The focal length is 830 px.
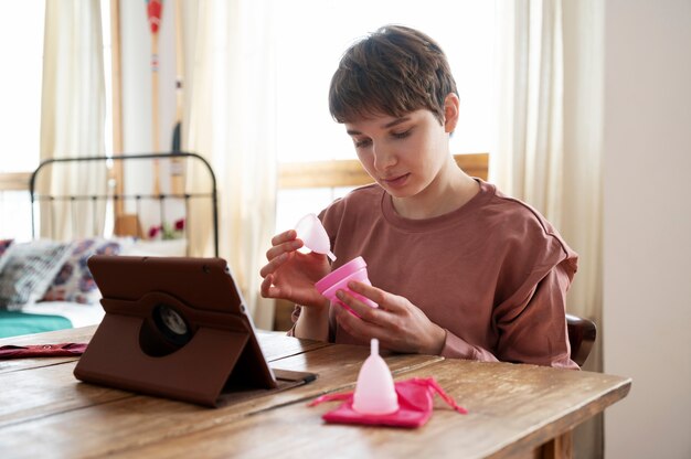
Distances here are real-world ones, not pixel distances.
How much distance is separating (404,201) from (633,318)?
2.83ft

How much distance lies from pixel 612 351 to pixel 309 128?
6.35 feet

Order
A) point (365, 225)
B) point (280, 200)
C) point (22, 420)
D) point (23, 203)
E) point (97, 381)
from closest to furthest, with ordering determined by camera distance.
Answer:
point (22, 420) < point (97, 381) < point (365, 225) < point (280, 200) < point (23, 203)

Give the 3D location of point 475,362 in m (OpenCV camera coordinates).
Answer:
(0.18, 0.18, 1.15)

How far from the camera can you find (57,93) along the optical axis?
4.33m

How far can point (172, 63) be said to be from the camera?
4.23 m

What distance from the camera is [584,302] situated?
9.04 ft

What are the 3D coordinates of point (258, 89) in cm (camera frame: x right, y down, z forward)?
(-38, -61, 363)

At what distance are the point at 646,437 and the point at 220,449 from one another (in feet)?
5.39

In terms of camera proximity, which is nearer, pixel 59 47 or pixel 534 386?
pixel 534 386

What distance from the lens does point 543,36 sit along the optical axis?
2818 mm

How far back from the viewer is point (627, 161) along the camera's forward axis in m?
2.11

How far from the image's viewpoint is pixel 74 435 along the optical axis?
0.84 meters

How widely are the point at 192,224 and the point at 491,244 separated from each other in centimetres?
270

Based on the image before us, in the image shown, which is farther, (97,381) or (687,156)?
(687,156)

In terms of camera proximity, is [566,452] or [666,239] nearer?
[566,452]

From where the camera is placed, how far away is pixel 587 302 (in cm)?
275

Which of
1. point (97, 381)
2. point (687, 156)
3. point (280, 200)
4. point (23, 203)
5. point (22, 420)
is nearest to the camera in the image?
point (22, 420)

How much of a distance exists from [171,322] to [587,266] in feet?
6.46

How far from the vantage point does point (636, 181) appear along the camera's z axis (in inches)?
82.9

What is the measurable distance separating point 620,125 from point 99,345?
59.5 inches

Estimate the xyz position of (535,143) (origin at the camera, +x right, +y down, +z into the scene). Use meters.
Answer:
(0.66, -0.30, 2.86)

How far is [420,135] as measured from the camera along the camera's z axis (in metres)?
1.40
